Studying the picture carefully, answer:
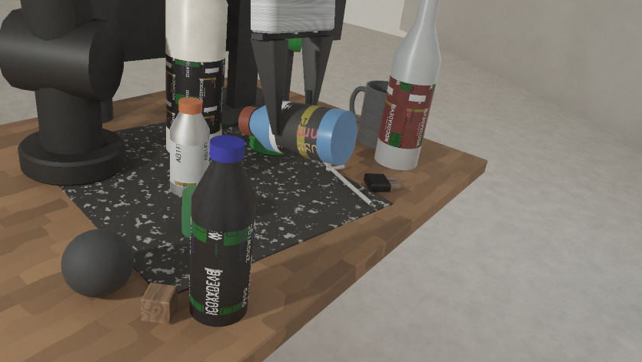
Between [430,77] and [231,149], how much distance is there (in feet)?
1.57

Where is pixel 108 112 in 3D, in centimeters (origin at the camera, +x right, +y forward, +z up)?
(-37.0, 90.2, 11.9)

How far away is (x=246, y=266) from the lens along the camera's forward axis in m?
0.49

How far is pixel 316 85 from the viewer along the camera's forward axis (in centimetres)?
52.2

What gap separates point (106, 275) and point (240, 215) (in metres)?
0.15

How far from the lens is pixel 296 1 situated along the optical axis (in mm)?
451

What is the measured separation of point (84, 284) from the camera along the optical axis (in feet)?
1.59

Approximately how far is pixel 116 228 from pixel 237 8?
0.49m

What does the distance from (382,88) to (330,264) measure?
47.0cm

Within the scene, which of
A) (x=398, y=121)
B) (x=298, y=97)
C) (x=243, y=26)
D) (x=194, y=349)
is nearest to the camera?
(x=194, y=349)

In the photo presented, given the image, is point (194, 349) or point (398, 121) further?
point (398, 121)

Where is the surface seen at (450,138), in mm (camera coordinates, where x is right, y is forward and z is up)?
(718, 2868, 236)

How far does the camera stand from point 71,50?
2.049ft

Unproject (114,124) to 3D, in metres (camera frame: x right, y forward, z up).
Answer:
(-0.359, 0.902, 0.099)

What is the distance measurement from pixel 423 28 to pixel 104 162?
507 millimetres

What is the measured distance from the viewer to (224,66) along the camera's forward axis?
78.8cm

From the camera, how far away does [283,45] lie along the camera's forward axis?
1.478 ft

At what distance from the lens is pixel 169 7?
72.3cm

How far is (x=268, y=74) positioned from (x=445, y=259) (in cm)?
145.7

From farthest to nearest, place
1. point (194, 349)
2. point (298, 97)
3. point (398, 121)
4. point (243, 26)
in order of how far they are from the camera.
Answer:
point (298, 97) → point (243, 26) → point (398, 121) → point (194, 349)

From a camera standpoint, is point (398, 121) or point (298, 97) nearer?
point (398, 121)

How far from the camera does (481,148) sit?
279.1 cm
